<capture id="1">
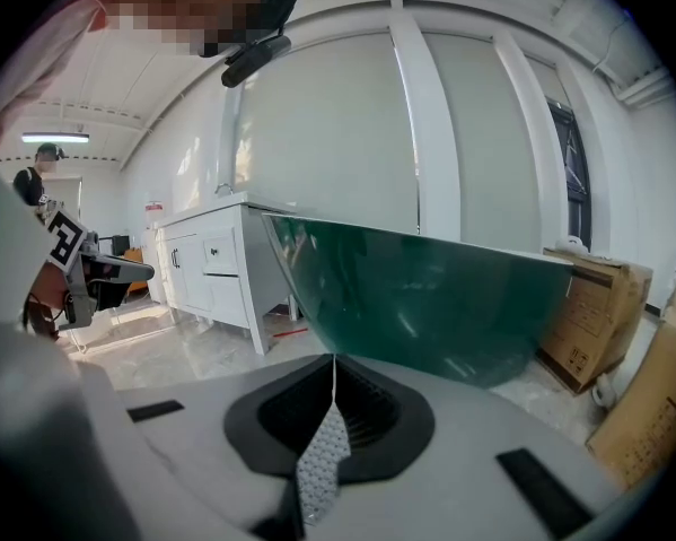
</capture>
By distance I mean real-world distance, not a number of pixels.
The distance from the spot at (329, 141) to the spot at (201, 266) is 47.2 inches.
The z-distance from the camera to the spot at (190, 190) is 50.9 inches.
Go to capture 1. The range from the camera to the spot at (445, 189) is 33.4 inches.
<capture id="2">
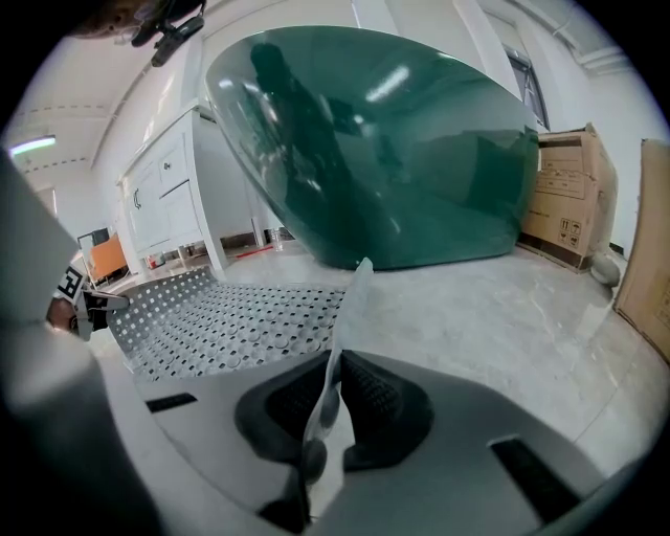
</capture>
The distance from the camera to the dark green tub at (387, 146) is 9.8 inches.
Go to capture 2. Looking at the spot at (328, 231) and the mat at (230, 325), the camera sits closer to the mat at (230, 325).
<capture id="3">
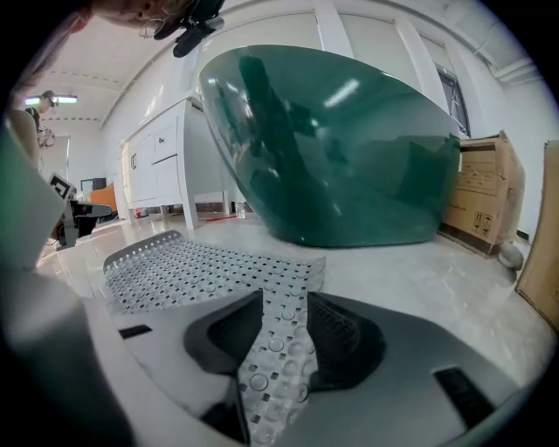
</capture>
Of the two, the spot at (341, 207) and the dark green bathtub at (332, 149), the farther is the spot at (341, 207).
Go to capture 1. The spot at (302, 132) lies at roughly 43.3 inches from the camera.
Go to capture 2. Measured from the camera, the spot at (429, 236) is 13.9 inches away.
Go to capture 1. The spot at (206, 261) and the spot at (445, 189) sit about 54.1 inches from each other.
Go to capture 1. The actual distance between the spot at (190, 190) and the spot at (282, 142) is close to 42.4 inches.
